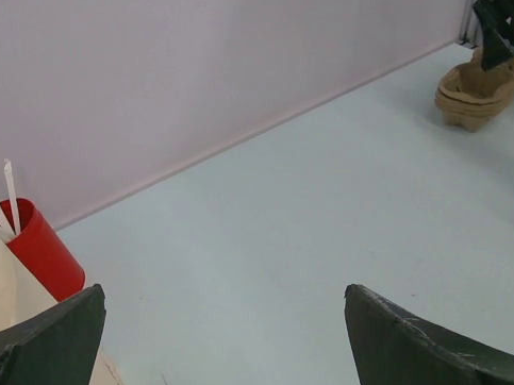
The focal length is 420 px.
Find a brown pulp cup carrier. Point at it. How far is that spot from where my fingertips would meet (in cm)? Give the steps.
Where the fingertips would meet: pixel (221, 296), depth ≈ 14.9 cm
Brown pulp cup carrier: pixel (473, 95), depth ≈ 71.9 cm
Ahead = object depth - fingertip depth = 71.9 - 14.9 = 57.0 cm
Right of the fingertips ≈ 43.1 cm
Down from the fingertips ≈ -28.3 cm
Straight-line distance = √(ahead² + right² + down²) = √(57.0² + 43.1² + (-28.3)²) = 76.9 cm
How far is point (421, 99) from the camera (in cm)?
79.7
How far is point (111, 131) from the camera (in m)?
0.723
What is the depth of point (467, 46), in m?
0.932
